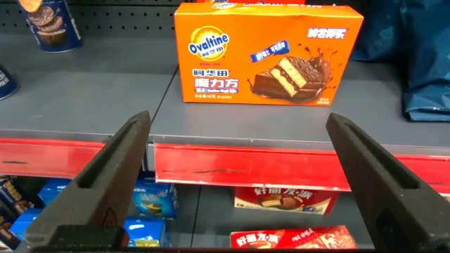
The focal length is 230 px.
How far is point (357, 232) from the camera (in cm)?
56.8
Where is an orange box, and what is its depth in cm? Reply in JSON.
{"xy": [264, 52], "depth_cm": 24.7}
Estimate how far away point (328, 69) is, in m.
0.256
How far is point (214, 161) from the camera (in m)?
0.233
